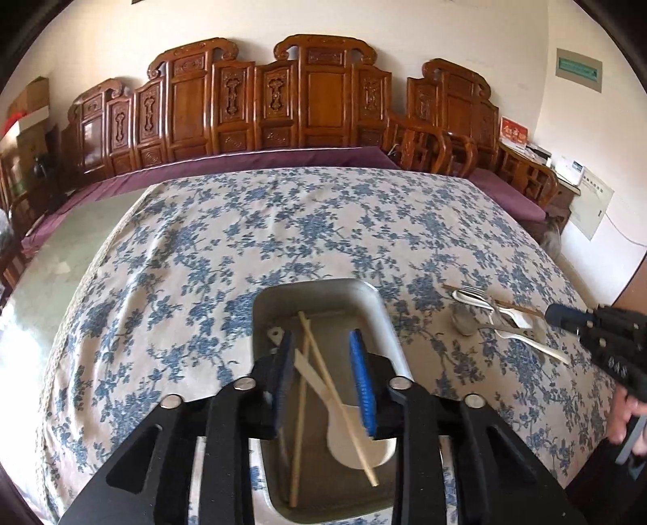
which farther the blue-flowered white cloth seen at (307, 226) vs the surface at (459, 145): the surface at (459, 145)
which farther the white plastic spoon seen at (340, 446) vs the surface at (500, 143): the surface at (500, 143)
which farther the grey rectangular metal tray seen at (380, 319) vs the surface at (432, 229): the surface at (432, 229)
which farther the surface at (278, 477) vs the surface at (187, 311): the surface at (187, 311)
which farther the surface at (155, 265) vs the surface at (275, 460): the surface at (155, 265)
